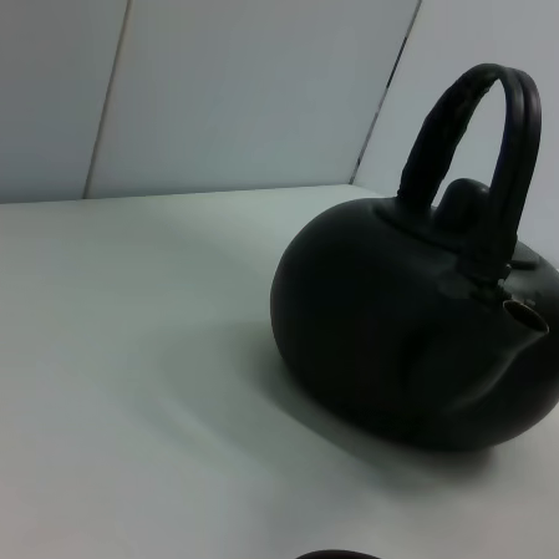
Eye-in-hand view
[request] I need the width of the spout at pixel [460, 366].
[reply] Around 0.9 inches.
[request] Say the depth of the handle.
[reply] Around 11.0 inches.
